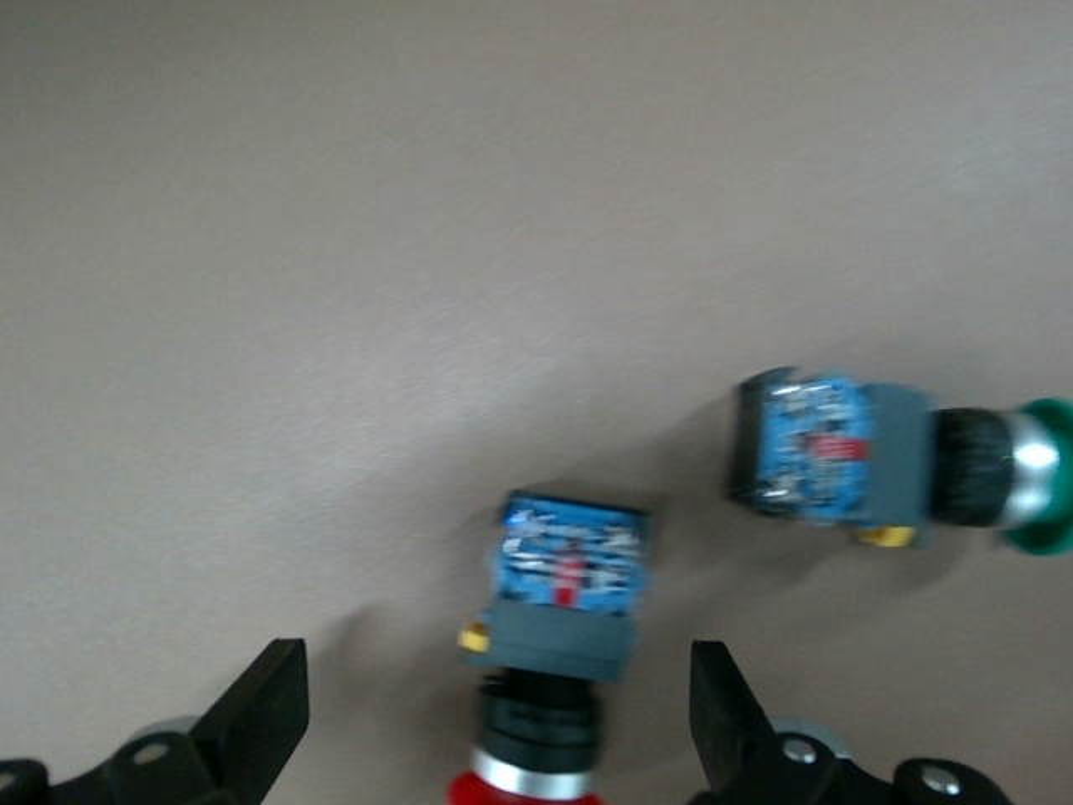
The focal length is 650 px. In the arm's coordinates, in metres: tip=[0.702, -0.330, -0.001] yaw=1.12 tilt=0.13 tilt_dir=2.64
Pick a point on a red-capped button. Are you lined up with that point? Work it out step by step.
Red-capped button: pixel (564, 611)
Where the gripper would land: (500, 655)
Offset right in the picture: about 0.016 m
Offset up in the picture: about 0.015 m
Picture right, in the arm's axes = (cos(yaw), sin(yaw)) = (cos(1.12), sin(1.12)) = (0.436, 0.900)
Picture up, in the arm's axes = (-sin(yaw), cos(yaw)) = (-0.900, 0.436)
Move = offset right * picture right + offset up * picture up = 0.016 * (0.436, 0.900) + 0.015 * (-0.900, 0.436) = (-0.007, 0.021) m
New position = tip + move = (0.702, -0.330) + (-0.007, 0.021) = (0.695, -0.309) m
Distance to move = sqrt((-0.007)^2 + 0.021^2) = 0.022 m
Lined up (within 0.02 m)? 0.022 >= 0.02, so no
